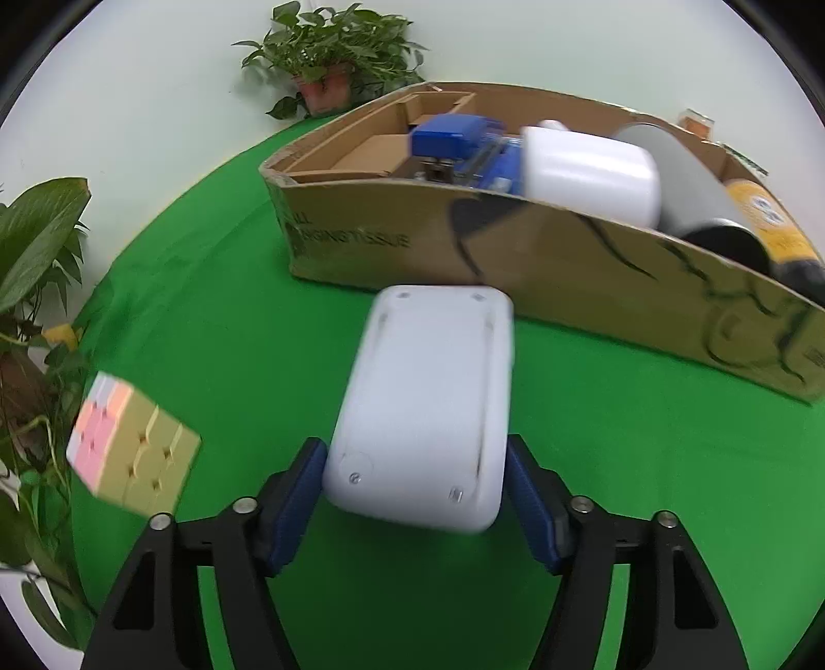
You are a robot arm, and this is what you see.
Prompt: What does the white case at [425, 406] measure across? Answer in a sentence.
Response: My estimate is 0.058 m.

Prompt: What's the z-distance of the white case at [425, 406] from the camera? Tell me briefly.
Response: About 0.107 m from the camera.

